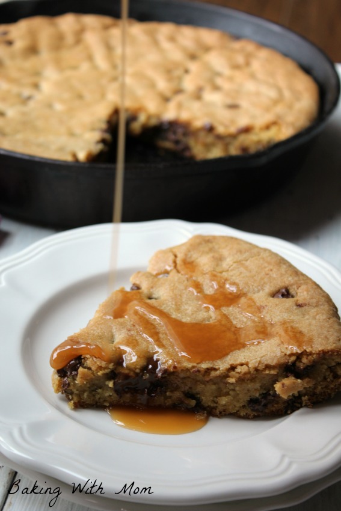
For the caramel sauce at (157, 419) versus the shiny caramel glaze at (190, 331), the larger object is the shiny caramel glaze.
